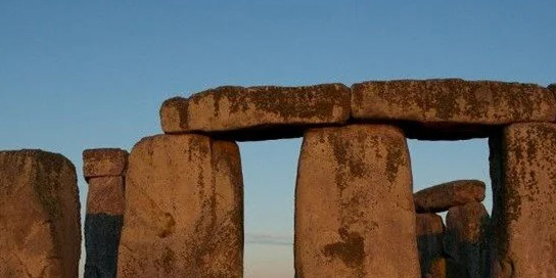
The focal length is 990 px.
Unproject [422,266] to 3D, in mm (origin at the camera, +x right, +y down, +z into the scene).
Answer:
(3278, 2883, 22262)

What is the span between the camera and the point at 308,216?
1364 cm

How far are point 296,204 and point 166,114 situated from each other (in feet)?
7.27

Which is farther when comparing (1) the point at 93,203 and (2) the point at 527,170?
(1) the point at 93,203

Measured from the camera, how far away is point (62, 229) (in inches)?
568

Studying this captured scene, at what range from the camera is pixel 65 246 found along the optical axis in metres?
14.4

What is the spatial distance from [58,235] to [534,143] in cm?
689

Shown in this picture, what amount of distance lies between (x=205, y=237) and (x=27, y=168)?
2.82 m

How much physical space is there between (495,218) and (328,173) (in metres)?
2.61

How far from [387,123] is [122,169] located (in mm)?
9034

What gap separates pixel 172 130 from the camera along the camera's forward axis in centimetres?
1389

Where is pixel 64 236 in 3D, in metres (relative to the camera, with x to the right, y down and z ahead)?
(-3.08, 1.41, 14.43)

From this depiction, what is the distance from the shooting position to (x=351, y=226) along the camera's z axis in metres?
13.4

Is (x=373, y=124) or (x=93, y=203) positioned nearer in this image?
(x=373, y=124)

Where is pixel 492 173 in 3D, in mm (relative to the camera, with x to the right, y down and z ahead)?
(3182, 506, 14599)

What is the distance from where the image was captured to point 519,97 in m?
13.7

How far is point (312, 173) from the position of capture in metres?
13.7

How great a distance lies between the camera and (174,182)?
45.2 ft

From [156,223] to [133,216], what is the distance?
36 centimetres

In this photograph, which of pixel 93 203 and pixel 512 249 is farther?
pixel 93 203

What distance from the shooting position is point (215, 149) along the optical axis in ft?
46.0
